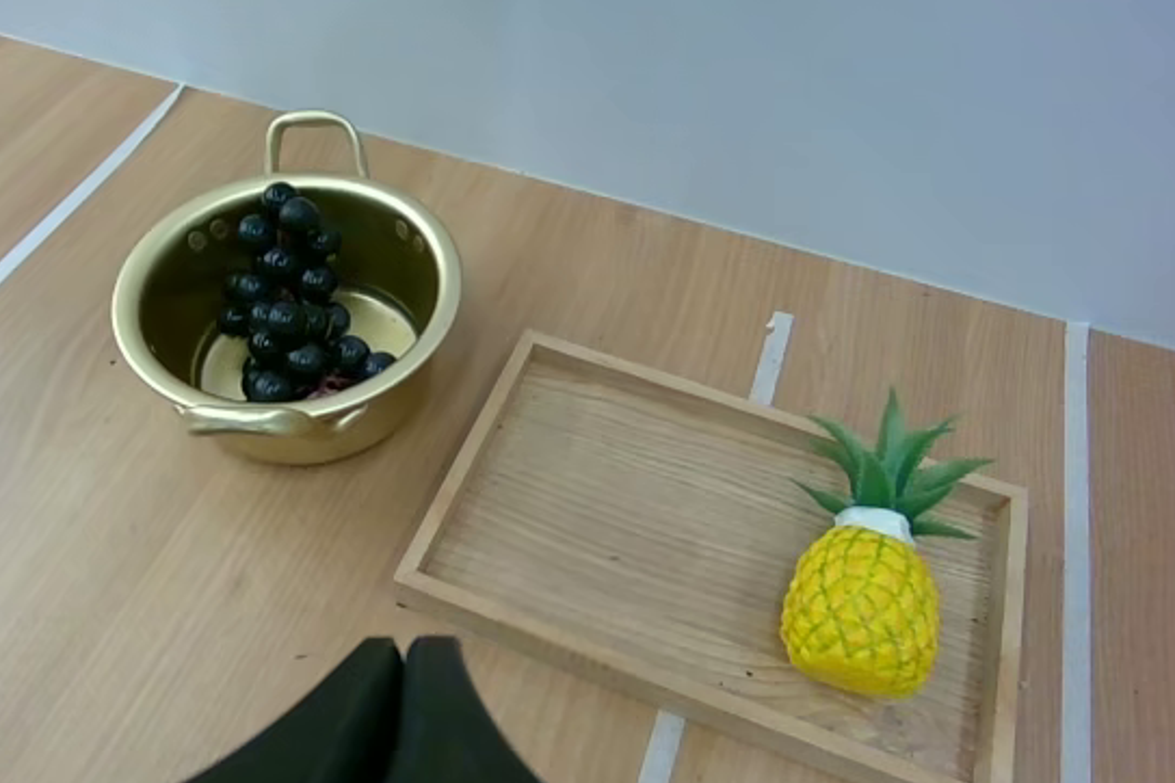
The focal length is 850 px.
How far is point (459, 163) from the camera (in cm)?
56.9
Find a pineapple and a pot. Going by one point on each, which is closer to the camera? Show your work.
Pineapple: at (860, 613), depth ≈ 32.3 cm
Pot: at (399, 260), depth ≈ 46.1 cm
Comparison: 32.3 < 46.1
Answer: pineapple
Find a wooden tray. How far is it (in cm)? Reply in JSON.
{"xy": [615, 531], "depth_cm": 40.4}
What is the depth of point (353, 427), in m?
0.397
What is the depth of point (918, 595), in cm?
32.7
